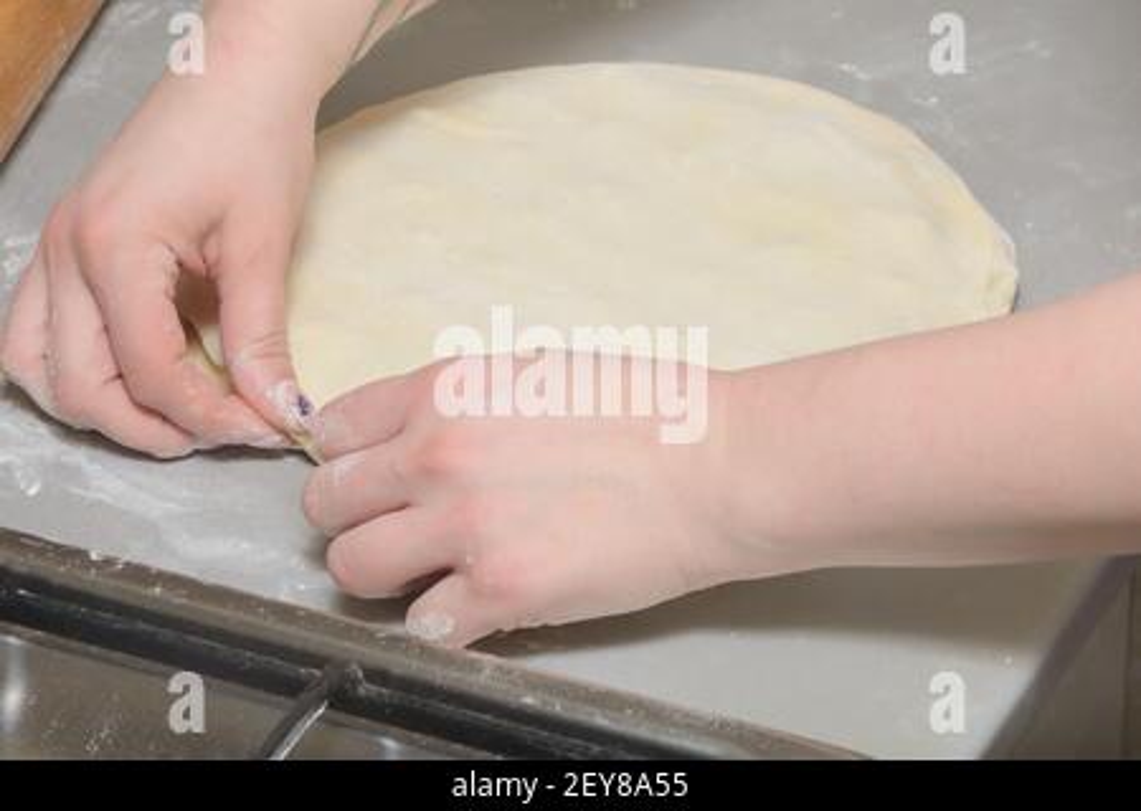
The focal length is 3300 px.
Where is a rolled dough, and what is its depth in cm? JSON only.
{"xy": [630, 224], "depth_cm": 111.7}
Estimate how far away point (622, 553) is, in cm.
98.3
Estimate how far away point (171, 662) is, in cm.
96.8
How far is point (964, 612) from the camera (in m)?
1.015
